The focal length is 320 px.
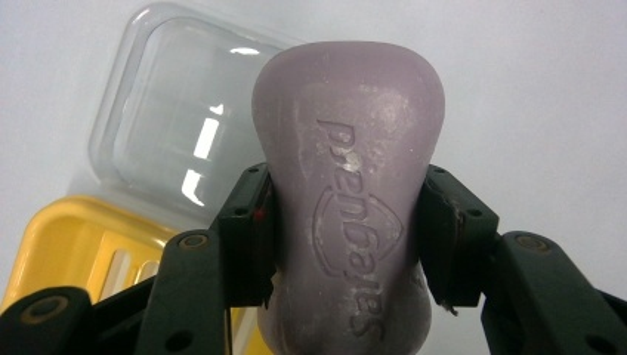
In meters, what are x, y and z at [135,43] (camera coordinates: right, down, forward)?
(-0.091, -0.068, 0.163)

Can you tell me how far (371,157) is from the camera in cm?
7.0

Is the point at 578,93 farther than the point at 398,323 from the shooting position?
Yes

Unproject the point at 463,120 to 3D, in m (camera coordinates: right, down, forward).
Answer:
(0.074, -0.028, 0.158)

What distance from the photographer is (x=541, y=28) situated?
0.154m

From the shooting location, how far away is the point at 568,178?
15.7cm

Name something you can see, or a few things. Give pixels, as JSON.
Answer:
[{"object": "clear lid", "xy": [169, 123]}]

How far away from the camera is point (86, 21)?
0.164m

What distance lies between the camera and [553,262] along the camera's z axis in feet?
0.201

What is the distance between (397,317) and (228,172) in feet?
0.378

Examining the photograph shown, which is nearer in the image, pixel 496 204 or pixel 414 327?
pixel 414 327

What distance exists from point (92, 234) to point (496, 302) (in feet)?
0.560

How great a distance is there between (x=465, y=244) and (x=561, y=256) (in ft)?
0.057

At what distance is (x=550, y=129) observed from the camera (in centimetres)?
15.6

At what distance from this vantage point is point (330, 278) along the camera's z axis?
0.237ft

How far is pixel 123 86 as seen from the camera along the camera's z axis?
0.164 metres
